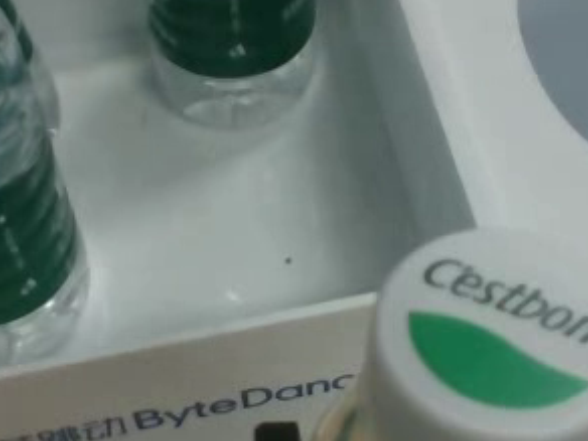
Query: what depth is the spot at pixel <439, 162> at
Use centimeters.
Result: 37.8 cm.
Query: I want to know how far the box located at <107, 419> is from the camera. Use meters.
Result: Roughly 0.349 m from the viewpoint.
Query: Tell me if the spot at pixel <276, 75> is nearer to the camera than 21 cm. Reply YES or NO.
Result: NO
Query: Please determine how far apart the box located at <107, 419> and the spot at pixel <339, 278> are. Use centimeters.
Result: roughly 10.8 cm
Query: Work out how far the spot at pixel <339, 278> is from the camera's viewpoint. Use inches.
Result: 16.7 in from the camera.
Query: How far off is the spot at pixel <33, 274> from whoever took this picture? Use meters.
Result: The depth is 0.370 m.
